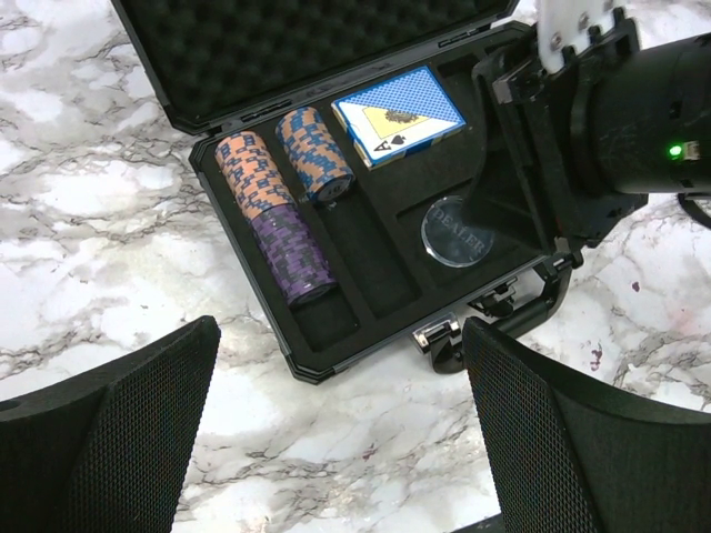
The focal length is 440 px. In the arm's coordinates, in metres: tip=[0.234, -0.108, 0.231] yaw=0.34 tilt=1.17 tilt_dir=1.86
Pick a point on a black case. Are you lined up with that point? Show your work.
Black case: pixel (230, 66)
Going straight down, the gripper lands at: (324, 365)
Offset right in the image ~ -0.081 m
Offset up in the image ~ 0.231 m
Image right, in the arm's axes = (cos(yaw), sin(yaw)) = (cos(0.34), sin(0.34)) = (0.943, 0.333)
Image up, in the arm's axes = (-sin(yaw), cos(yaw)) = (-0.333, 0.943)
Move = offset right * image right + offset up * image up = -0.081 * (0.943, 0.333) + 0.231 * (-0.333, 0.943) = (-0.153, 0.191) m
Target = tip + move = (0.234, -0.108) + (-0.153, 0.191) = (0.081, 0.083) m
Distance to move = sqrt((-0.153)**2 + 0.191**2) = 0.245 m
Lined up (within 0.02 m)? 0.245 >= 0.02, so no
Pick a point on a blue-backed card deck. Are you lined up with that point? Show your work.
Blue-backed card deck: pixel (406, 113)
Going straight down, the gripper lands at: (324, 365)
Offset right in the image ~ 0.062 m
Offset up in the image ~ 0.199 m
Image right, in the arm's axes = (cos(yaw), sin(yaw)) = (cos(0.34), sin(0.34)) = (0.943, 0.333)
Image up, in the arm's axes = (-sin(yaw), cos(yaw)) = (-0.333, 0.943)
Move = offset right * image right + offset up * image up = 0.062 * (0.943, 0.333) + 0.199 * (-0.333, 0.943) = (-0.008, 0.208) m
Target = tip + move = (0.234, -0.108) + (-0.008, 0.208) = (0.226, 0.100) m
Distance to move = sqrt((-0.008)**2 + 0.208**2) = 0.208 m
Lined up (within 0.02 m)? 0.208 >= 0.02, so no
